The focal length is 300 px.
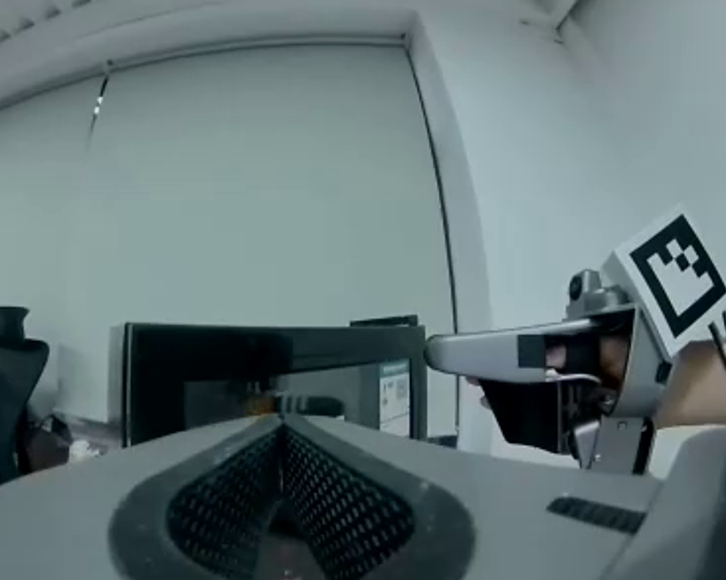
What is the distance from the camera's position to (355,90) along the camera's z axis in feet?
4.325

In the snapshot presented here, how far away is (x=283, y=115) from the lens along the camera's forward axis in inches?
48.22

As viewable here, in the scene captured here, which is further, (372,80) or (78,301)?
(372,80)

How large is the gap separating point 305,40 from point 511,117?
3.632 ft

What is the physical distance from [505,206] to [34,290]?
2112 mm

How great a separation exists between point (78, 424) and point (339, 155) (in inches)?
66.29

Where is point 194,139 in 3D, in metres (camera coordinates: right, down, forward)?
(-0.744, -0.704, 1.124)

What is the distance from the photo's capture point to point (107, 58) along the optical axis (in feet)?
3.306

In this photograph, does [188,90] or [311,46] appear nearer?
[188,90]

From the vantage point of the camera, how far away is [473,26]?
131.0cm

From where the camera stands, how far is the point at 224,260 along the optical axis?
109.4 centimetres

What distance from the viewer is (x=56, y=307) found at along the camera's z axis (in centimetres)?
89.3

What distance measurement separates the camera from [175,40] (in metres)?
1.087

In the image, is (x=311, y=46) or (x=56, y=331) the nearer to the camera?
(x=56, y=331)

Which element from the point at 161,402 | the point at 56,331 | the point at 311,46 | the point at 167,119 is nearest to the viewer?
the point at 161,402

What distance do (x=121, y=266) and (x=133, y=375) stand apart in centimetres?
119.5

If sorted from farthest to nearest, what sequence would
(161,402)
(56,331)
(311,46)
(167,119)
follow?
(311,46)
(167,119)
(56,331)
(161,402)

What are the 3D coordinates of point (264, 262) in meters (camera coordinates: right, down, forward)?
(-0.384, -0.108, 1.126)

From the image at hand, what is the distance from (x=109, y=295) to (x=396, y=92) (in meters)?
1.675

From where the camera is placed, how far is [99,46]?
91.5 cm

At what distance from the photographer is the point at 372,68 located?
1.361 meters

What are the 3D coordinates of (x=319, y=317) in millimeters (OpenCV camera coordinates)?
(-164, 108, 1147)

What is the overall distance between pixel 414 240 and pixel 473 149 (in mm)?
439
